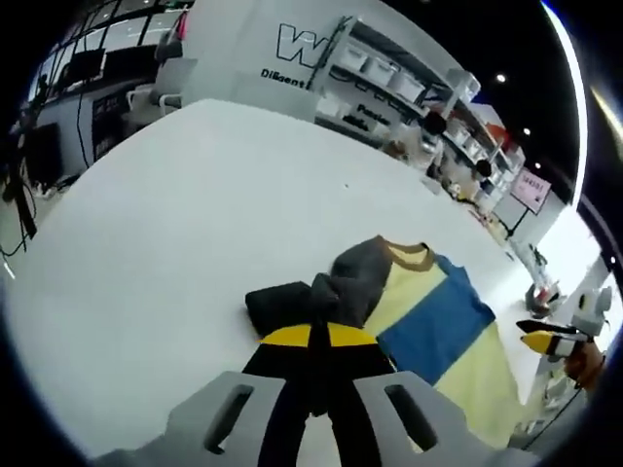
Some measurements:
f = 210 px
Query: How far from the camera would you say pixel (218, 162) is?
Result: 0.302 metres.
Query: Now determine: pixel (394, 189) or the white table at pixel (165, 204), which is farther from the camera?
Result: Pixel (394, 189).
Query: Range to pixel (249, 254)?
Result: 0.199 metres.
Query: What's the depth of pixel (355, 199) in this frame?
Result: 0.394 metres.
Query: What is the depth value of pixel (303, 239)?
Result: 0.246 metres.
